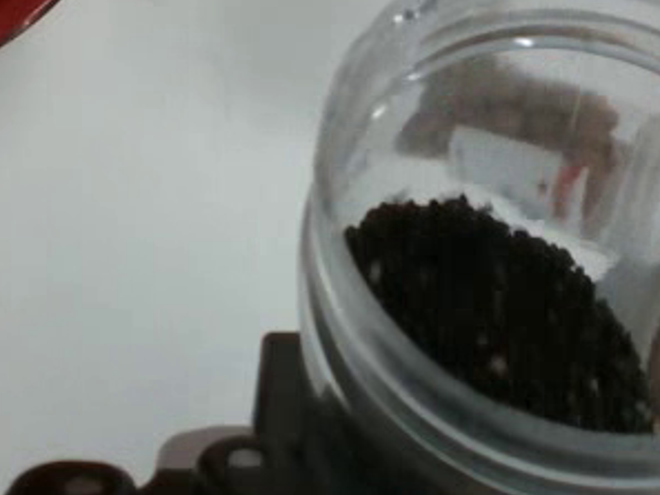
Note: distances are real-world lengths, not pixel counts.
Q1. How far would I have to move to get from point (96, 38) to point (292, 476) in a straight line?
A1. about 26.4 centimeters

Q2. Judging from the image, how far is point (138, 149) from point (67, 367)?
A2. about 7.3 centimeters

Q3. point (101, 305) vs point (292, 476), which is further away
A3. point (101, 305)

